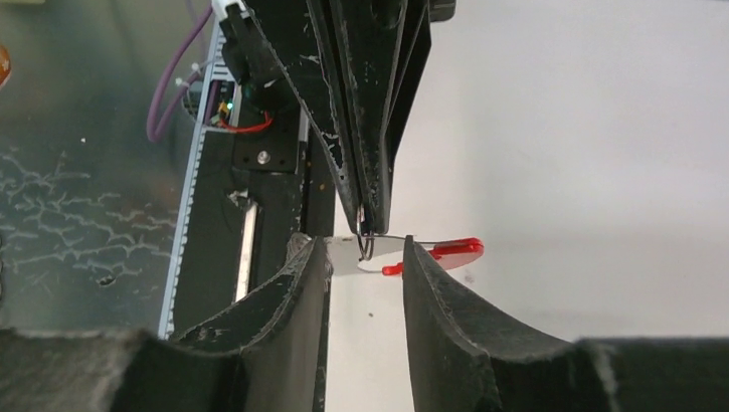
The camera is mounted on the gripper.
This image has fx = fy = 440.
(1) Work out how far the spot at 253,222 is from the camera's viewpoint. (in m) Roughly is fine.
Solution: 0.46
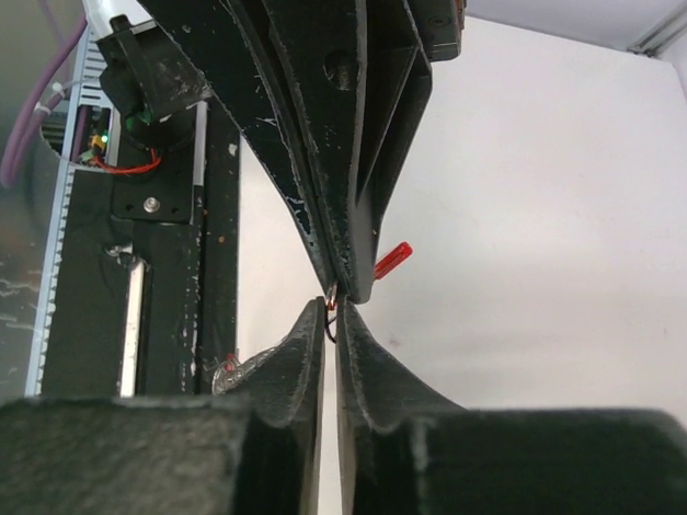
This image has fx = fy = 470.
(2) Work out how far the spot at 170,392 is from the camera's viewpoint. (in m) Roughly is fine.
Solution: 0.40
